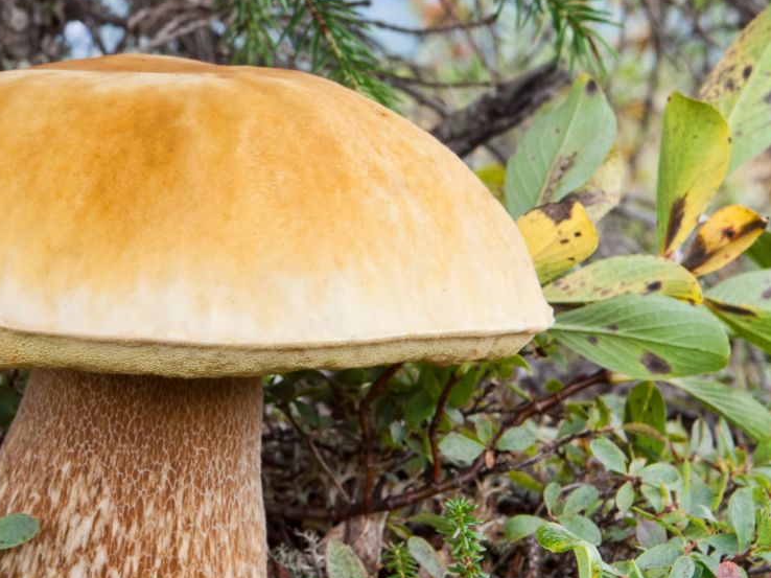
Query: Give me the width of the oval green leaf near (x=645, y=336), please. No need to be exact.
Result: Just about 19 mm.
Query: What is the true 3D distance from the yellow-green leaf near (x=769, y=71) to the mushroom stem near (x=138, y=510)? No need to be exact.
Result: My estimate is 188 mm.
Query: Length of the oval green leaf near (x=645, y=336) (longest side)? No need to be exact.
Result: Probably 39 mm.
